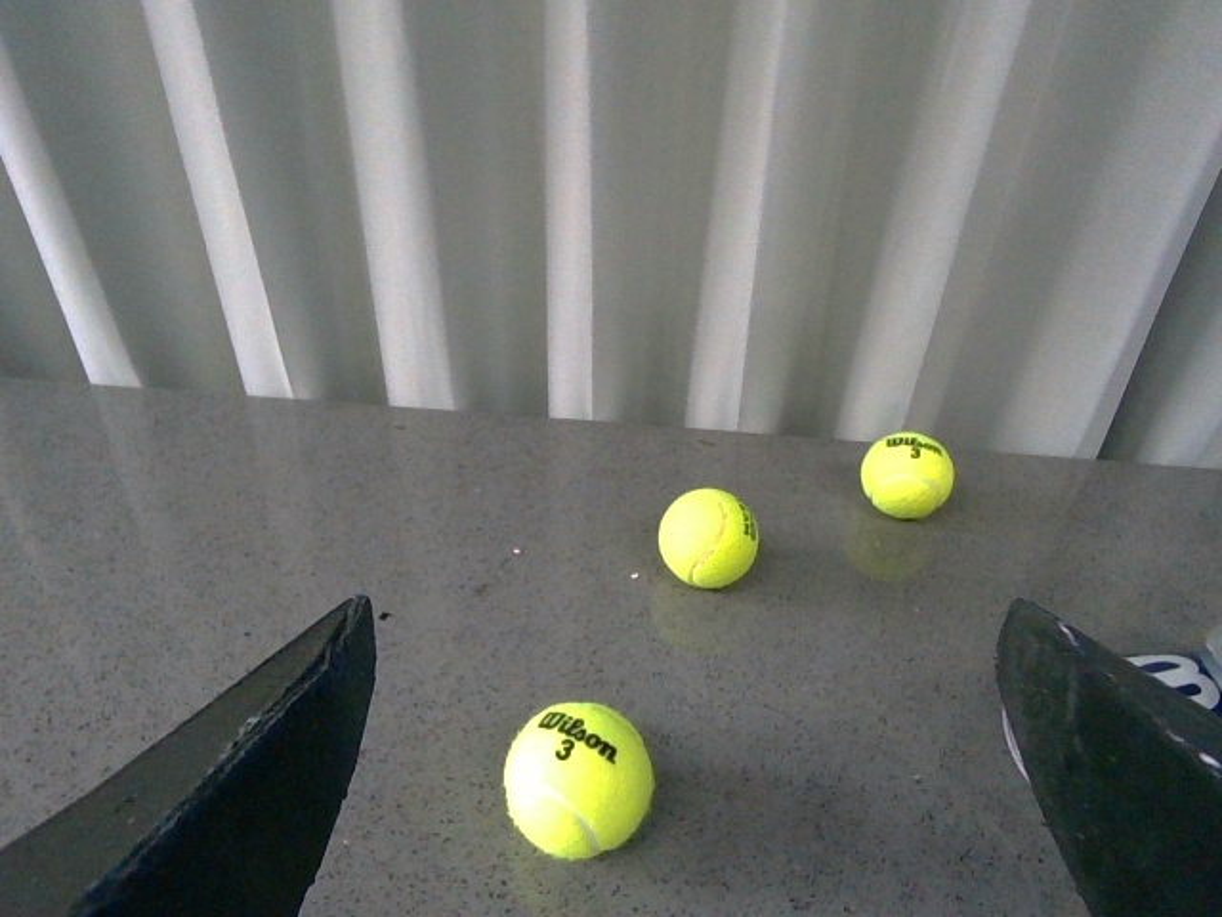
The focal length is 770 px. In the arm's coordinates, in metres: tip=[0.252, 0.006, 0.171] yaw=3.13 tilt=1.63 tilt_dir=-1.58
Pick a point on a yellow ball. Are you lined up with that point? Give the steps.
Yellow ball: at (579, 772)
Where the gripper would land if lowered straight down: below the picture
Offset right in the picture ~ -0.016 m
Offset up in the picture ~ 0.149 m
Picture right, in the arm's axes = (cos(yaw), sin(yaw)) = (cos(3.13), sin(3.13)) = (-1.000, 0.012)
Picture up, in the arm's axes = (-sin(yaw), cos(yaw)) = (-0.012, -1.000)
Move = offset right * picture right + offset up * picture up = -0.016 * (-1.000, 0.012) + 0.149 * (-0.012, -1.000) = (0.014, -0.149) m
New position = tip + move = (0.252, 0.006) + (0.014, -0.149) = (0.266, -0.143) m
Length of the move = sqrt(0.014**2 + (-0.149)**2) = 0.150 m
Lined up (within 0.02 m)? 0.150 >= 0.02, so no
